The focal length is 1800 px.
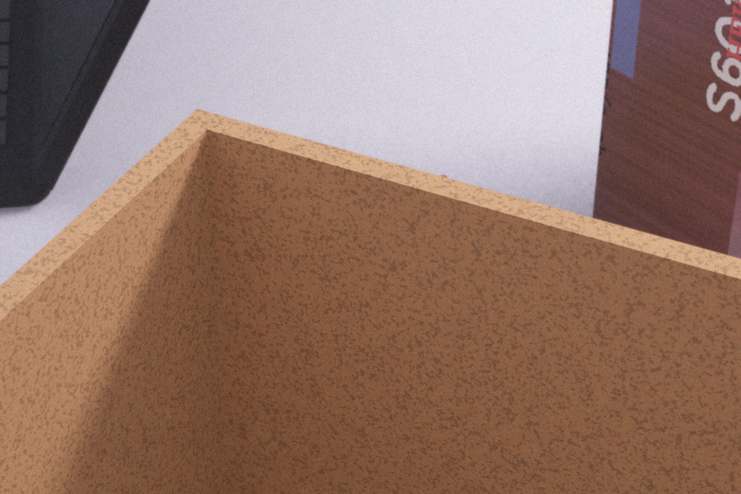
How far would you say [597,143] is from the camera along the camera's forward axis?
0.677m

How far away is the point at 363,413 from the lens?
0.388 metres

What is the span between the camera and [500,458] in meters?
0.376

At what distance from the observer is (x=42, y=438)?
33.8cm

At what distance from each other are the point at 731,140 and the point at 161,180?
21.8cm

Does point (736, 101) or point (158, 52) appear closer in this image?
point (736, 101)

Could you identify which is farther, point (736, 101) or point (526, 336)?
point (736, 101)

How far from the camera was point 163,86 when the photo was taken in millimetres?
710

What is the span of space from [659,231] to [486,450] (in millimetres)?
195

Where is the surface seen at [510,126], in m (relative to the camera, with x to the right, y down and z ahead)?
(0.053, -0.046, 0.686)

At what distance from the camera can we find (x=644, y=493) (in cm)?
36.3

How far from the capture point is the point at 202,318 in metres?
0.386

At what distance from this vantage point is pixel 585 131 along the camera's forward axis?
2.243ft

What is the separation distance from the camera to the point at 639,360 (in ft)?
1.131

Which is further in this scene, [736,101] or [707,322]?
[736,101]

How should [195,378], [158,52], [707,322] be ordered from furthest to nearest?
[158,52] → [195,378] → [707,322]

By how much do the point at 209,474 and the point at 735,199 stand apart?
0.193m

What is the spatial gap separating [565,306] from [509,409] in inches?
1.25

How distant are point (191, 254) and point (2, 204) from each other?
28.1 cm

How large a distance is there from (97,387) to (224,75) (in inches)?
14.85

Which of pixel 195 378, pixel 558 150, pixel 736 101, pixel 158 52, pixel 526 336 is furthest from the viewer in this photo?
pixel 158 52

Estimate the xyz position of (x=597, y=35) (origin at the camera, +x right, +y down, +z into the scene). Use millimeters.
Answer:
(94, -87, 744)

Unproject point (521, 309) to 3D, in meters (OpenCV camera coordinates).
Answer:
(0.029, 0.012, 0.352)
